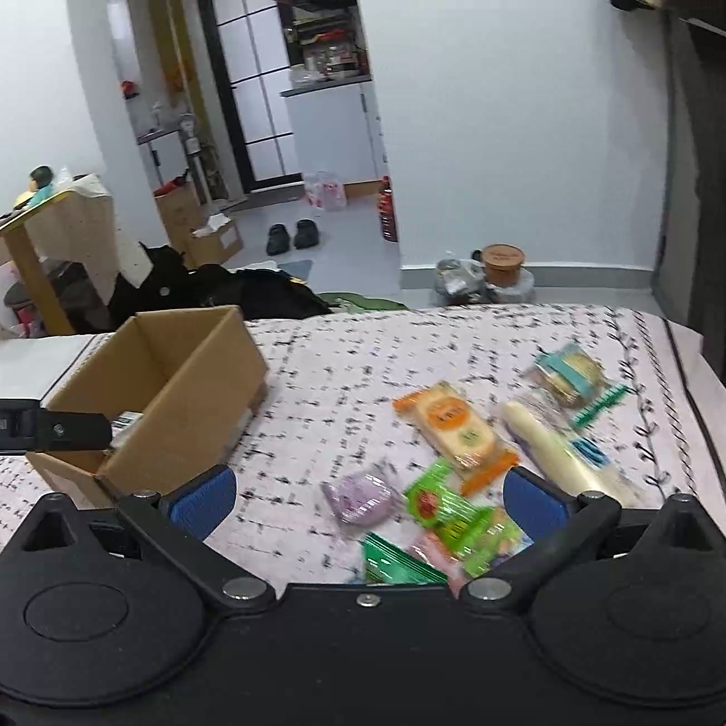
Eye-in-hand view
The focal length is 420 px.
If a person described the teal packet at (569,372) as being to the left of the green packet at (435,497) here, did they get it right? no
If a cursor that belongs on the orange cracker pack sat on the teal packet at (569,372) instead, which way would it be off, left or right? right
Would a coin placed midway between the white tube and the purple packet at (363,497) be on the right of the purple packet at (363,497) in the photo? yes
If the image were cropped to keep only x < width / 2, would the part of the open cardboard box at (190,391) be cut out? no
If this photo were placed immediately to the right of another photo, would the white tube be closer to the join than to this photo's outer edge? no
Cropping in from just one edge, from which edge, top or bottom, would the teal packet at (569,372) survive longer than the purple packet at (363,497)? bottom
